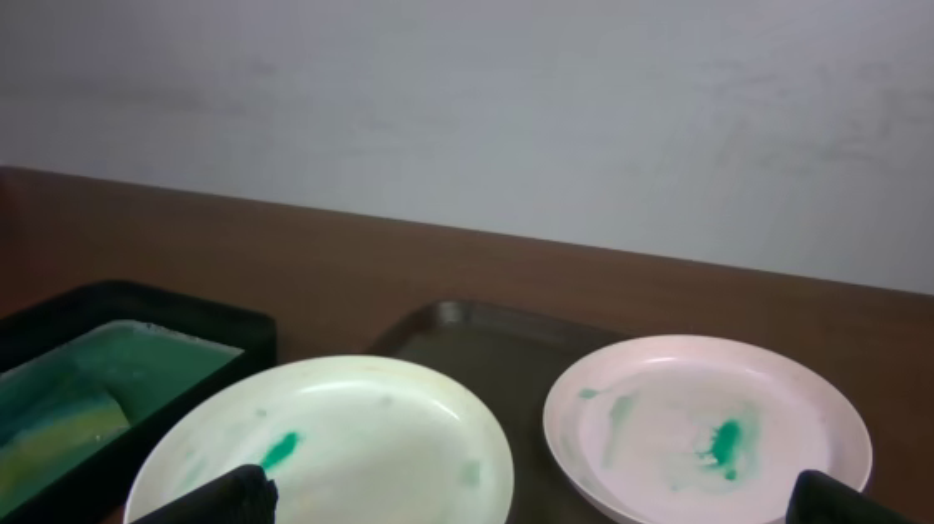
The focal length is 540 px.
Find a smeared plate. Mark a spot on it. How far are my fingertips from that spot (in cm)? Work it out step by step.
Where the fingertips would meet: pixel (526, 495), depth ≈ 9.5 cm
Smeared plate: pixel (375, 441), depth ≈ 33.0 cm
Ahead = object depth − fingertip depth = 33.0 − 9.5 = 23.5 cm
Right of the fingertips ≈ -9.3 cm
Down from the fingertips ≈ 5.4 cm
Total distance = √(ahead² + right² + down²) = √(23.5² + (-9.3)² + 5.4²) = 25.8 cm
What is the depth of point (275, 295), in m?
0.516
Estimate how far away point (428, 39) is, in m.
0.593
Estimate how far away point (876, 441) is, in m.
0.362
